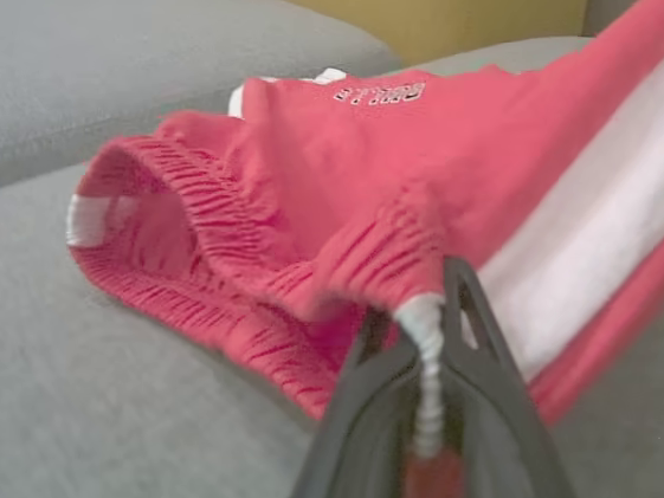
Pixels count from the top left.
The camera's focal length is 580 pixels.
Input: Which is farther out, the spot at 599,259 or the spot at 123,90?
Output: the spot at 123,90
Input: What's the distance between the spot at 655,156 and the spot at 117,249?
Output: 17 cm
Input: Depth reading at the spot at 655,156?
Output: 15 cm
